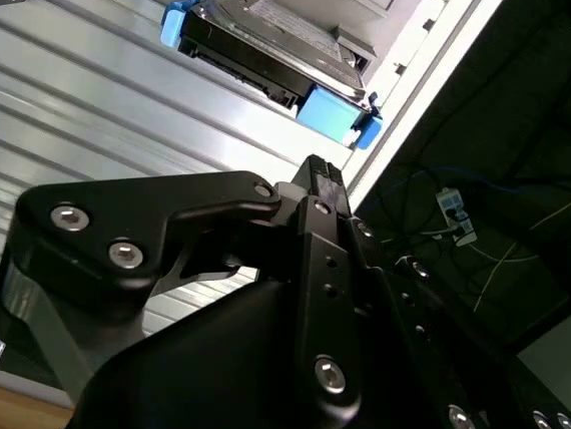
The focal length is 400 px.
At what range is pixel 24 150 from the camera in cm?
40.2

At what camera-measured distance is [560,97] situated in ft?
3.618

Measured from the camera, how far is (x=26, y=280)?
0.074 meters

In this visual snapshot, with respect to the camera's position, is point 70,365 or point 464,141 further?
point 464,141

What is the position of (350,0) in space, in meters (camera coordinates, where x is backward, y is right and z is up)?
(-0.298, 0.050, 0.164)

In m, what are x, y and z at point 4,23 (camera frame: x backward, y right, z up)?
(-0.336, -0.239, 0.162)

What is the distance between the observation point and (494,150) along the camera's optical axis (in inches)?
47.47

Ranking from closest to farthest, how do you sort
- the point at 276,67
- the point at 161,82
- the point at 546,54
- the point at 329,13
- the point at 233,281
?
1. the point at 276,67
2. the point at 329,13
3. the point at 161,82
4. the point at 233,281
5. the point at 546,54

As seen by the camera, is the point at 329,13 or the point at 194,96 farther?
the point at 194,96

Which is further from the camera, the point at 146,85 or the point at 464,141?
the point at 464,141

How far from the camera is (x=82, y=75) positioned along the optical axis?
356 mm

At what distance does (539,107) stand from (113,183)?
1.331 meters

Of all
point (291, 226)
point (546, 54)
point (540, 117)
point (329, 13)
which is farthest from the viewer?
point (540, 117)

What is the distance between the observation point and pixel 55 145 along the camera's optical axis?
1.302 feet

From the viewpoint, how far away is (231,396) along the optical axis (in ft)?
0.206

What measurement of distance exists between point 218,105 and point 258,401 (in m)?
0.330

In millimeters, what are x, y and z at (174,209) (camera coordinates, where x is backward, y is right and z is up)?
(-90, -25, 1)

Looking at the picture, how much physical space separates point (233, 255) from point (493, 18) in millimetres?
1194

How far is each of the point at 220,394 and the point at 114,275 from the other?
0.088 ft

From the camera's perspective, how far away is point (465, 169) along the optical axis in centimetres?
125.2

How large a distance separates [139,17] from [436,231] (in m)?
1.260

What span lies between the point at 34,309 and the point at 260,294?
0.142 feet

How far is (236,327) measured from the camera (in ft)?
0.247
